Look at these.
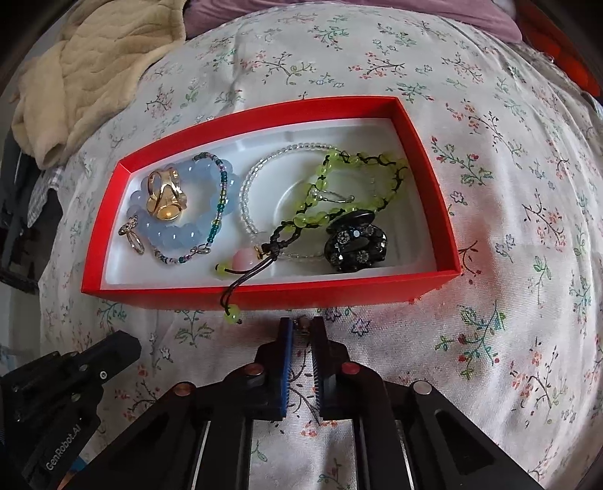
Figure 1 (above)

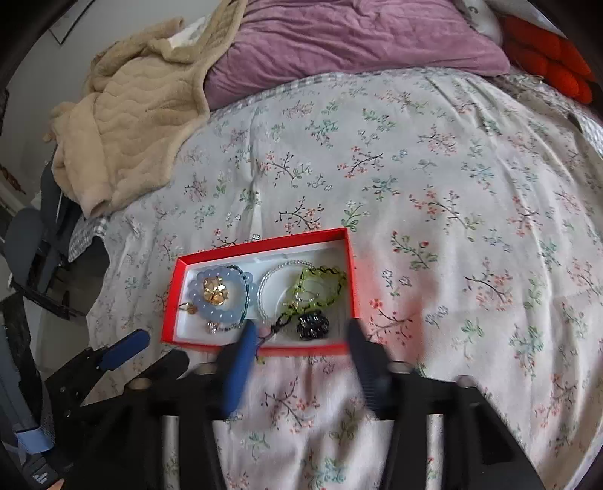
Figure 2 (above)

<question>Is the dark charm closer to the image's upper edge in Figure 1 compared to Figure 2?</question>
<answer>Yes</answer>
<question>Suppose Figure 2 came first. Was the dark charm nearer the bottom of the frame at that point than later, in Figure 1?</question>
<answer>Yes</answer>
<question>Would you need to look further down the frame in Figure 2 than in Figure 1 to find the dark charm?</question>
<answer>Yes</answer>
